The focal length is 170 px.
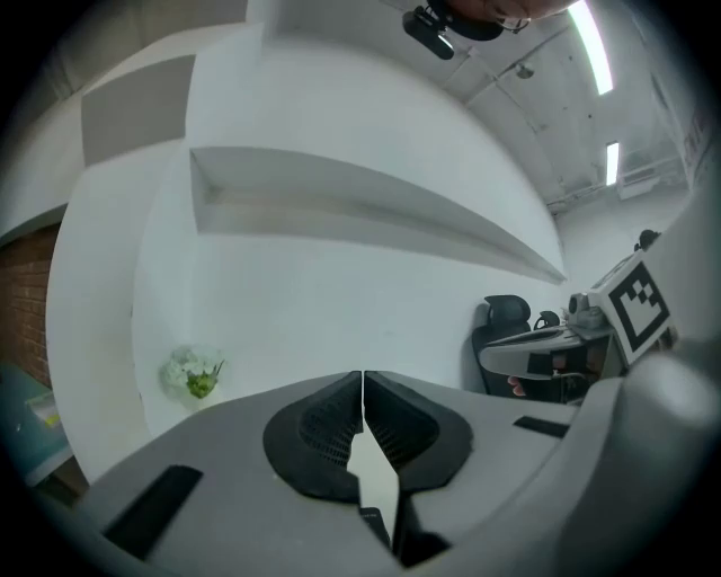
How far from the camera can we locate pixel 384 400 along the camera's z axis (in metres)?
0.078

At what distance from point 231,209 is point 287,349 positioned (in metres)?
0.422

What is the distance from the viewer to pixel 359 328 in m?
0.491

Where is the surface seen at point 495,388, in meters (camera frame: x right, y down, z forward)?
(0.573, 0.434, 0.553)

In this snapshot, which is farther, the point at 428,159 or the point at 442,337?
the point at 442,337

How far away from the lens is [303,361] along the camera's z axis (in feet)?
1.351

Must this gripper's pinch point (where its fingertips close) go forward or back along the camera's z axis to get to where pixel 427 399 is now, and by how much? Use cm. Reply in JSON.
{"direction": "back", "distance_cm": 4.5}

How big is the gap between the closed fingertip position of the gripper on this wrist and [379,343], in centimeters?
42.0

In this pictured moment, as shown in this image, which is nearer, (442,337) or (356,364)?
(356,364)

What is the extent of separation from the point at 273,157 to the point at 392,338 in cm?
60.6

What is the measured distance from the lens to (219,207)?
0.371 metres

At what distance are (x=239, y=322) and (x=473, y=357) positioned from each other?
0.934 metres

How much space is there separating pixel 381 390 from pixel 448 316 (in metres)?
0.677

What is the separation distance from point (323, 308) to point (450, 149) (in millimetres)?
834

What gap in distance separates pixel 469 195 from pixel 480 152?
19.45 inches

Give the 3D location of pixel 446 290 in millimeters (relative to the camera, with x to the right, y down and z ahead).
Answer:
(357, 12, 668)

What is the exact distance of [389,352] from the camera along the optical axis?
20.42 inches

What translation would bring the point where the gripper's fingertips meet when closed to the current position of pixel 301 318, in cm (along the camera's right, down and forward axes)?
(-16.6, 2.8, 31.9)

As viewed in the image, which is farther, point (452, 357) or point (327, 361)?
point (452, 357)

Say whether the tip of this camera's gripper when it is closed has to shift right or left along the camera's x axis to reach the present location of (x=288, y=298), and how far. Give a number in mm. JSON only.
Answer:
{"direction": "left", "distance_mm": 198}

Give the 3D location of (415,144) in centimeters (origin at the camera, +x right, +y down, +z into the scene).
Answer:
(19.0, -50.5, 48.2)

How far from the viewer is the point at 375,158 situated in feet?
1.315

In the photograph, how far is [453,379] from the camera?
61.9 cm

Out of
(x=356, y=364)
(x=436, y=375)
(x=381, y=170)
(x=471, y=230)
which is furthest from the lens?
(x=471, y=230)

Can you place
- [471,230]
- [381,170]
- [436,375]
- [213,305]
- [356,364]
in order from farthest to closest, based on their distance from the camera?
[471,230] → [436,375] → [356,364] → [381,170] → [213,305]

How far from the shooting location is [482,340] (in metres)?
0.617

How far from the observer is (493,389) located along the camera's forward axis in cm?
55.2
